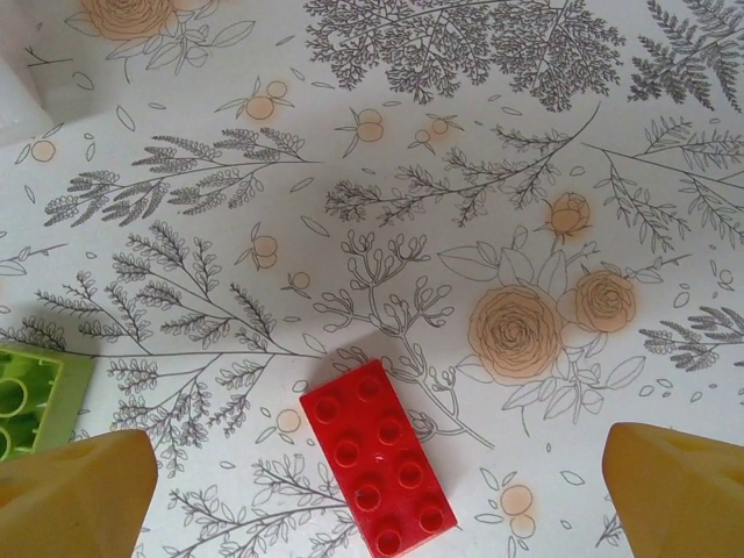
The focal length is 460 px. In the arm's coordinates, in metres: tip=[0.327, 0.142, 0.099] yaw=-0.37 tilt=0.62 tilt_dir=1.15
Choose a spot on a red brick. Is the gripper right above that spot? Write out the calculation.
Red brick: at (378, 459)
Where the gripper would land: (372, 415)
Offset right in the picture: about 0.003 m
Offset up in the picture: about -0.015 m
Picture right, in the arm's axes = (cos(yaw), sin(yaw)) = (cos(-0.37), sin(-0.37)) = (0.932, -0.362)
Picture up, in the arm's axes = (-sin(yaw), cos(yaw)) = (0.362, 0.932)
Move = offset right * picture right + offset up * picture up = 0.003 * (0.932, -0.362) + (-0.015) * (0.362, 0.932) = (-0.003, -0.015) m
Target = tip + move = (0.327, 0.142) + (-0.003, -0.015) = (0.324, 0.127) m
Length of the move = sqrt((-0.003)^2 + (-0.015)^2) = 0.015 m
Lined up (within 0.02 m)? 0.015 < 0.02, so yes
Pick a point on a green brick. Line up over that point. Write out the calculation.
Green brick: at (29, 395)
Where the gripper would land: (372, 415)
Offset right in the picture: about -0.115 m
Offset up in the picture: about 0.009 m
Picture right, in the arm's axes = (cos(yaw), sin(yaw)) = (cos(-0.37), sin(-0.37)) = (0.932, -0.362)
Picture up, in the arm's axes = (-sin(yaw), cos(yaw)) = (0.362, 0.932)
Move = offset right * picture right + offset up * picture up = -0.115 * (0.932, -0.362) + 0.009 * (0.362, 0.932) = (-0.104, 0.050) m
Target = tip + move = (0.327, 0.142) + (-0.104, 0.050) = (0.223, 0.192) m
Length of the move = sqrt((-0.104)^2 + 0.050^2) = 0.115 m
Lined up before the move (within 0.02 m)? 0.115 >= 0.02, so no
